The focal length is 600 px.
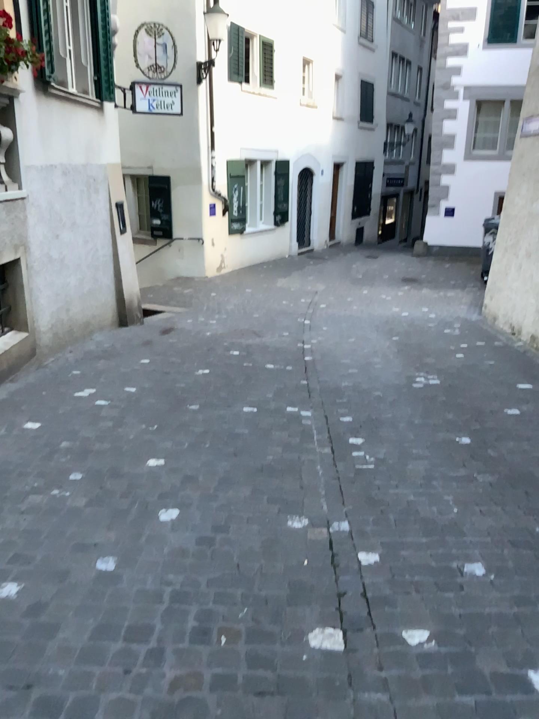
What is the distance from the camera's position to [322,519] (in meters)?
2.83

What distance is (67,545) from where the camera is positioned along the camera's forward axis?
2.48 metres

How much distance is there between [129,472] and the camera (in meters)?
3.28

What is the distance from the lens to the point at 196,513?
2.84 meters

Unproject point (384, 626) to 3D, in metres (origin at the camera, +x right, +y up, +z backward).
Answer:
(0.40, -0.94, -2.05)

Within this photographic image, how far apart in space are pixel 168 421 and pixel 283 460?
1.00 meters

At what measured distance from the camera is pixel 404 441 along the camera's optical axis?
3938 mm

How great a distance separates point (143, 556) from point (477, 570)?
1.34 metres

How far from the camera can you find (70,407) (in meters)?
4.34

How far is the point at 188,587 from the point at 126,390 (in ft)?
9.18

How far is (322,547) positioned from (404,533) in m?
0.39

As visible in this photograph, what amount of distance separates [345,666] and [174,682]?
525mm

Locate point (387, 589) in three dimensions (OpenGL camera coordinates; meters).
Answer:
(0.45, -0.90, -2.26)

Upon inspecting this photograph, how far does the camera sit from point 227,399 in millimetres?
4781

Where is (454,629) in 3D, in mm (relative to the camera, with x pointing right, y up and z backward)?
(631, -939, -2031)

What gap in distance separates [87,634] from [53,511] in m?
0.96

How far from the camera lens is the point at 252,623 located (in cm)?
204

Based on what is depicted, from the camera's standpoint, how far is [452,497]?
3061 millimetres
